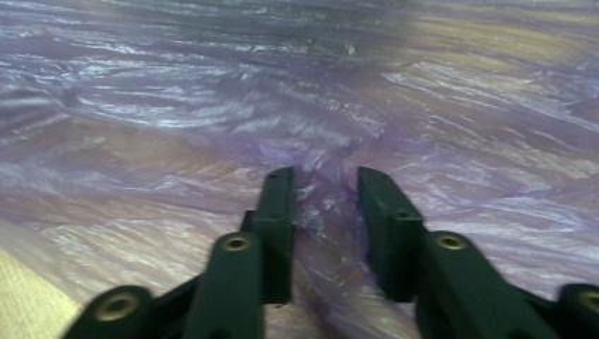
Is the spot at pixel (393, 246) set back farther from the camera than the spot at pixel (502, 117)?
No

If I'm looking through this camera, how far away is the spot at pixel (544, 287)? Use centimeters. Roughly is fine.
~8 cm

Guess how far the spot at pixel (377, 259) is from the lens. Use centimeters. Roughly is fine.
~8 cm

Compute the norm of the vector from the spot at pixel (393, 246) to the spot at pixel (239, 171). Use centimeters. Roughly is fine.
~5 cm

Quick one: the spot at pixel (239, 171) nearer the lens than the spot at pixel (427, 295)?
No

